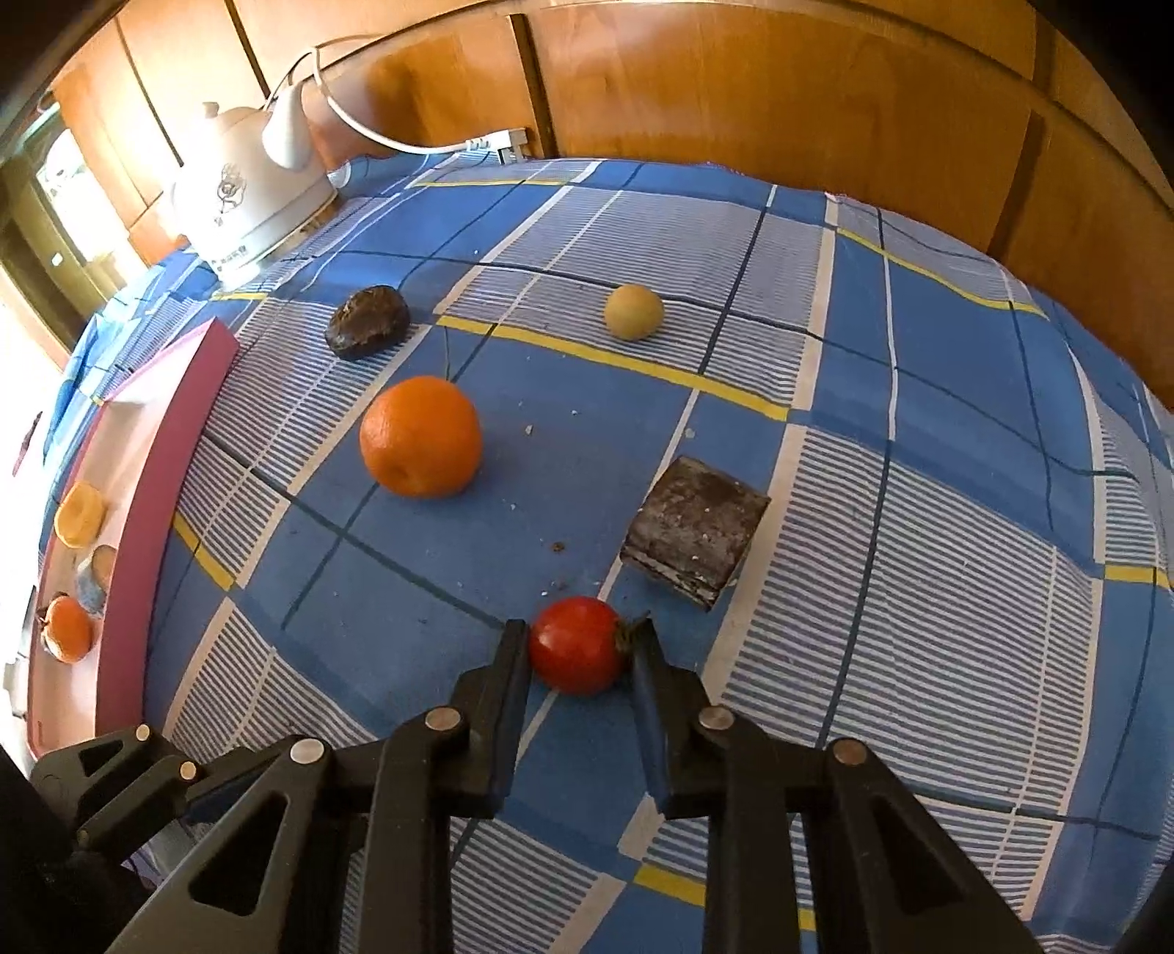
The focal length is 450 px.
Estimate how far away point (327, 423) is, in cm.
17.6
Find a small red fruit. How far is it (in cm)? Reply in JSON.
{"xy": [577, 644], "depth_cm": 10.4}
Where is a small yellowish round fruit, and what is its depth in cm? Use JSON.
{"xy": [634, 312], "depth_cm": 16.2}
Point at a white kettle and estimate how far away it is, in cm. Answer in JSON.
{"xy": [250, 199], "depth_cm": 22.8}
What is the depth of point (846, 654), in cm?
10.9
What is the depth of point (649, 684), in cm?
9.1
